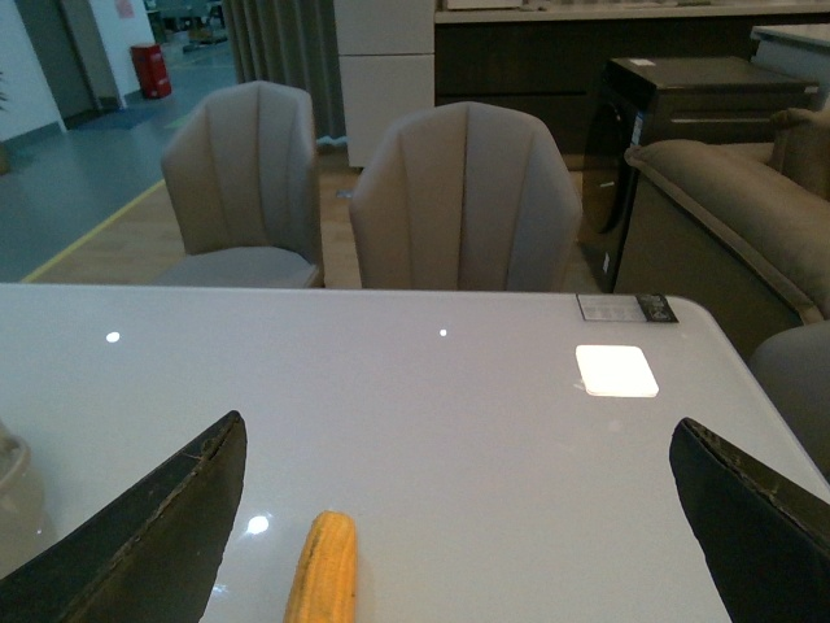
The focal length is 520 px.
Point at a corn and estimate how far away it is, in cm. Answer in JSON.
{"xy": [324, 587], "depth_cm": 35.2}
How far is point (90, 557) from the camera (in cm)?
6.4
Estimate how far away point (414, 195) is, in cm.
103.3
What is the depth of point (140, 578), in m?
0.07
